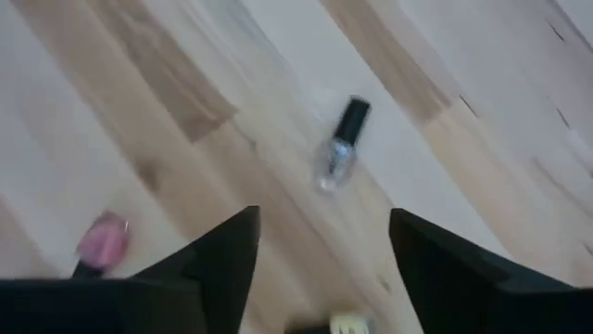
Reading the objects left to right like words in a sentence, does the pink bottle at pixel (102, 243) come after or before the black cap at pixel (353, 118)? Answer: before
Counting pixel columns from the left edge, does the pink bottle at pixel (102, 243) sit in a higher-numbered column than the black cap at pixel (353, 118)? Answer: no
